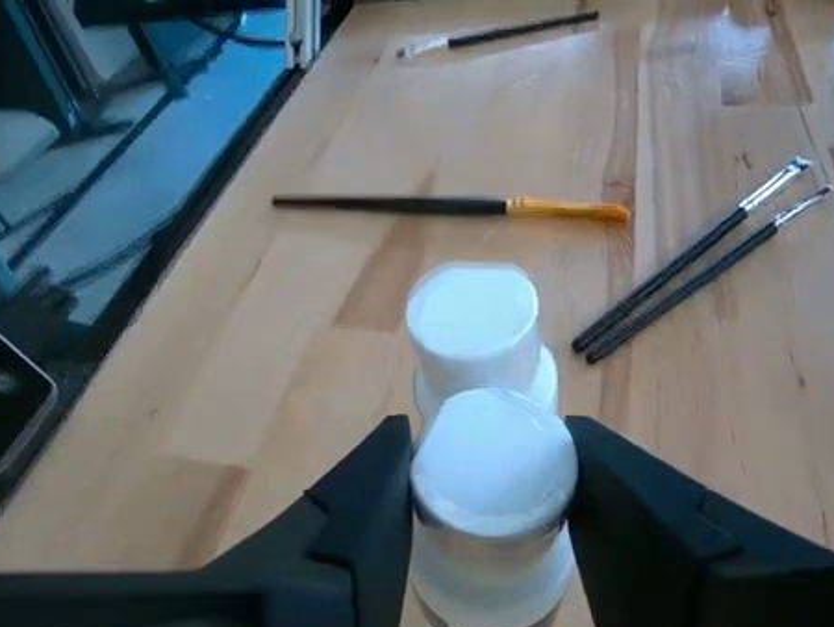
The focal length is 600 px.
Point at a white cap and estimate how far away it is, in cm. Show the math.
Pixel: (471, 316)
Endpoints: (410, 333), (536, 327)
Size in the image = sqrt((536 - 410)**2 + (333 - 327)**2) = 126 px
Actual size ~ 2.4 cm
Distance = focal length * actual size / size in the image = 600 * 2.4 / 126 = 11.4 cm
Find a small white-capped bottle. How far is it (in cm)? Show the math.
Pixel: (495, 453)
Endpoints: (418, 526), (566, 529)
Size in the image = sqrt((566 - 418)**2 + (529 - 526)**2) = 148 px
Actual size ~ 2.3 cm
Distance = focal length * actual size / size in the image = 600 * 2.3 / 148 = 9.3 cm
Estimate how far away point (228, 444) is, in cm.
22.9
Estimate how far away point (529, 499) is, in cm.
9.0
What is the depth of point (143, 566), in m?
0.20
